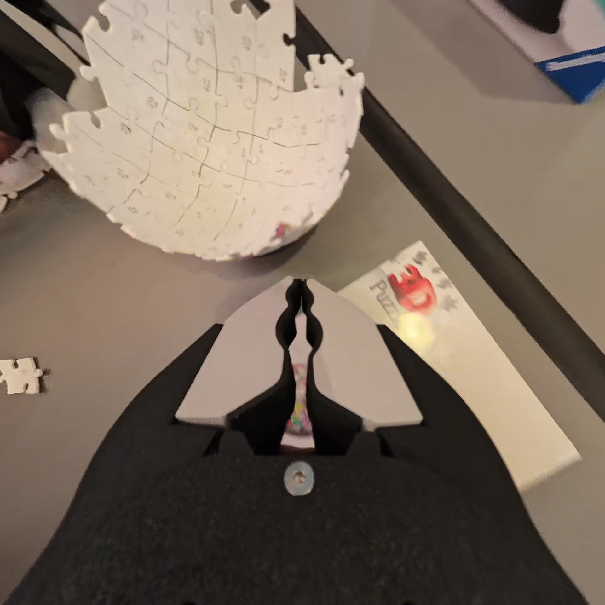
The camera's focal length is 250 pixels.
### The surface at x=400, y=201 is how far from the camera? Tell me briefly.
I'd estimate 16.7 cm.

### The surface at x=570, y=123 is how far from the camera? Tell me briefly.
I'd estimate 15.7 cm.

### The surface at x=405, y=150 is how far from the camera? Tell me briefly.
I'd estimate 16.9 cm.

